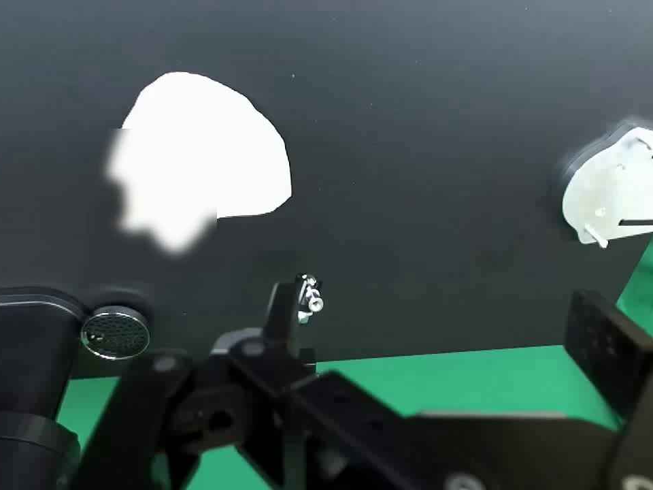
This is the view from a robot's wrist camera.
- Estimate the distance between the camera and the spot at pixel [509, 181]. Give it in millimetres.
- 704 millimetres
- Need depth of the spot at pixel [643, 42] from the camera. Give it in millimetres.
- 614 millimetres
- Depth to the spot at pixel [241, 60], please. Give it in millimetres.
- 552 millimetres
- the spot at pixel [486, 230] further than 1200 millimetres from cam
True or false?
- False
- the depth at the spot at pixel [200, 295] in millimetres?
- 734 millimetres
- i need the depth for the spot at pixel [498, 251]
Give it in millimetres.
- 780 millimetres
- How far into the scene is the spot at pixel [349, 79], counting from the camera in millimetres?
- 583 millimetres
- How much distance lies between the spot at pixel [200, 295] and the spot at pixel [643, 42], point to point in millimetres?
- 676 millimetres
